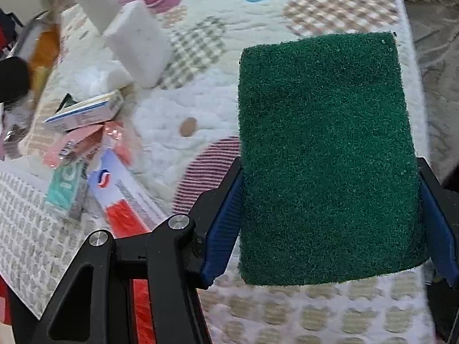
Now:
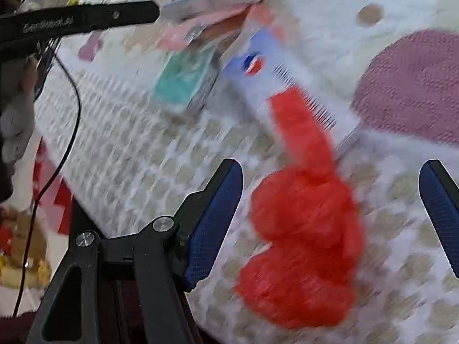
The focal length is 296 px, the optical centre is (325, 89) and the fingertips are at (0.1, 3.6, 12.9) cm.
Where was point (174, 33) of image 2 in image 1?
[55, 147]
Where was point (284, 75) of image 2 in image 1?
[121, 189]
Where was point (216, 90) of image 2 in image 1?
[89, 196]
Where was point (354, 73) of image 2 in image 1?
[174, 182]
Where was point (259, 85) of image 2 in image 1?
[108, 196]
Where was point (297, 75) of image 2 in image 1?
[130, 188]
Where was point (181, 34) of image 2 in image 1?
[58, 148]
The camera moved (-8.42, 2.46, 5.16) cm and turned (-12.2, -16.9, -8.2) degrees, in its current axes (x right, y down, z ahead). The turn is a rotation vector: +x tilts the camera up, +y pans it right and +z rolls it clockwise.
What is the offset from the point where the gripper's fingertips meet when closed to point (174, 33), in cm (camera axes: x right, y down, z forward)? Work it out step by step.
Same point in image 1: (55, 147)
Lens distortion: too large to triangulate
Estimated depth ≈ 24.0 cm
Right of the camera ≈ -13.7 cm
Down from the camera ≈ -5.1 cm
From the fingertips = (right, down, depth) - fingertips = (-13.7, -5.1, 24.0) - (0.1, 3.6, 12.9) = (-13.8, -8.7, 11.1) cm
Between the fingers? no
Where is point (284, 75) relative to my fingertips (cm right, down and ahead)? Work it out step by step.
Same point in image 1: (121, 189)
Lens distortion: too large to triangulate
Estimated depth ≈ 19.8 cm
Right of the camera = (x - centre x) × depth / focal length = (284 - 325) × 19.8 / 296 = -2.7 cm
Down from the camera = (y - centre y) × depth / focal length = (75 - 89) × 19.8 / 296 = -0.9 cm
From the fingertips = (right, down, depth) - fingertips = (-2.7, -0.9, 19.8) - (0.1, 3.6, 12.9) = (-2.8, -4.5, 6.9) cm
Between the fingers? no
